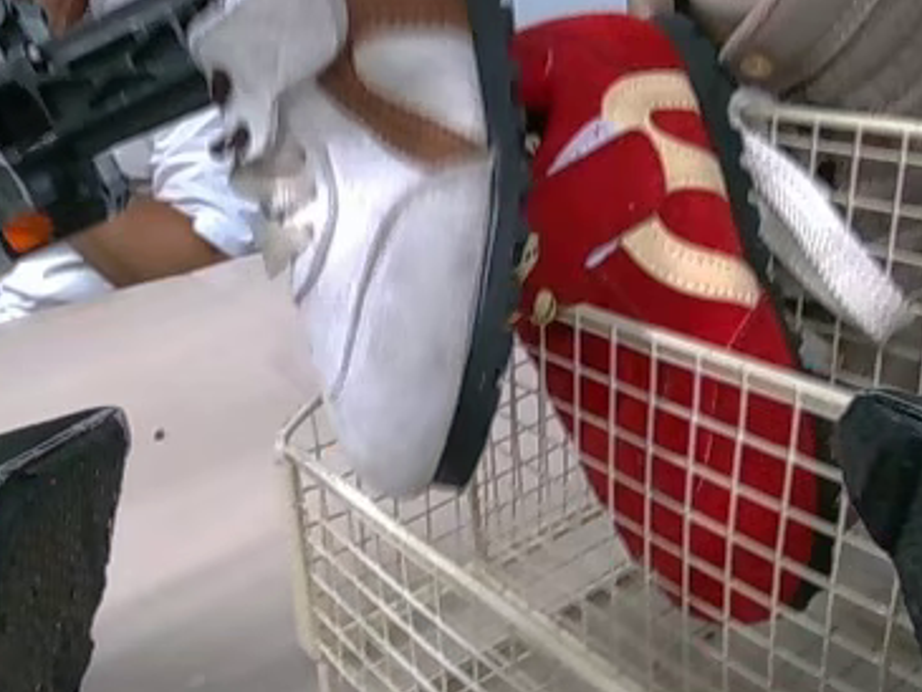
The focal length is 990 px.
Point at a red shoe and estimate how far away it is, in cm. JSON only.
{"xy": [645, 228], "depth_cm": 23.3}
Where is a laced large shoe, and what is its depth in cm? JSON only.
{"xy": [359, 31], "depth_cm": 19.6}
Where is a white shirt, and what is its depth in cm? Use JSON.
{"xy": [167, 165], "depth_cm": 90.7}
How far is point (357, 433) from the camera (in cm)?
20.9
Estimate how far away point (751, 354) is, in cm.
23.1
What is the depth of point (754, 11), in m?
0.25
